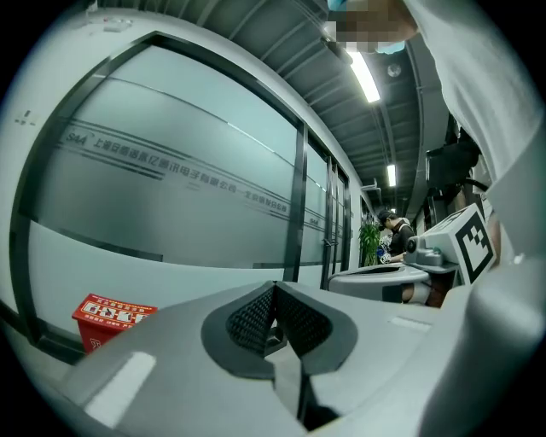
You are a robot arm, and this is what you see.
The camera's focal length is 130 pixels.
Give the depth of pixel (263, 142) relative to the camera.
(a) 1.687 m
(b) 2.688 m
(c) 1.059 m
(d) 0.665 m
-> (c)
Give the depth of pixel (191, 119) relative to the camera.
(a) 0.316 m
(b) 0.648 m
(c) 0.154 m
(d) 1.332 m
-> (b)
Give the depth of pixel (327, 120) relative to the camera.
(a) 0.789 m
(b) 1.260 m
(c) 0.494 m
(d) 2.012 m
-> (d)
